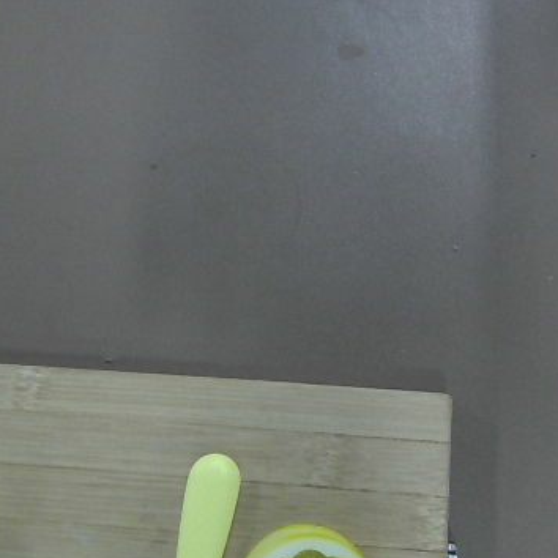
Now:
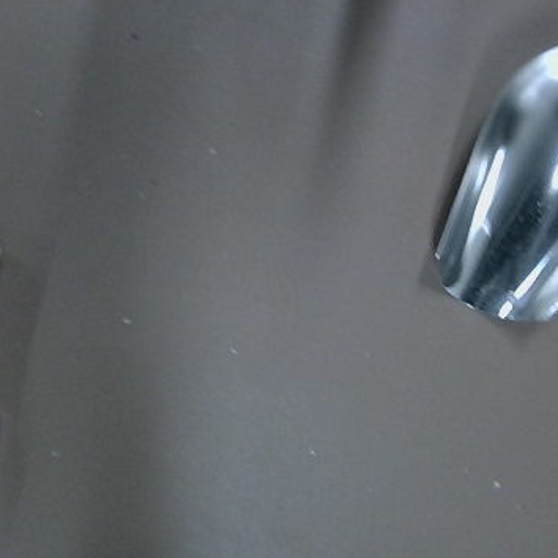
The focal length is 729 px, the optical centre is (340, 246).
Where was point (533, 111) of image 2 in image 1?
out of view
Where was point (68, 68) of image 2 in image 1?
[476, 200]
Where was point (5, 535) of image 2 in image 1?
out of view
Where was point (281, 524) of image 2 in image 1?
out of view
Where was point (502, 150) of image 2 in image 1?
out of view
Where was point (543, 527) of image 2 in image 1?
out of view
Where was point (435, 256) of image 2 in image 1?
out of view
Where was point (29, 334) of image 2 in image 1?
[491, 489]
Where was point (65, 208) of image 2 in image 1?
[501, 343]
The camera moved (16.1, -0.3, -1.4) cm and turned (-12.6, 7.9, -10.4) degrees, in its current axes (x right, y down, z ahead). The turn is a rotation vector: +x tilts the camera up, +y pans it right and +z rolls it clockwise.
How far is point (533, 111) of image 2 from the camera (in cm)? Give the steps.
In image 1: out of view, so can't triangulate
Depth ≈ 36.2 cm
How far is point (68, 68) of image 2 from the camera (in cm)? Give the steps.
In image 1: (476, 200)
Lens distortion: small
Corrected for the turn = (476, 200) rotated by (12.6, -7.9, 10.4) degrees = (398, 54)
Parallax in x = 398 - 68 = 330 px
Pixels from centre = 398 - 340 = 58 px
Depth = (focal length * move right - pixels from centre * move ahead) / parallax = (729 * 16.1 - 58 * (-1.4)) / 330 = (11736.9 - (-81.2)) / 330 = 11818.1 / 330 = 35.8 cm
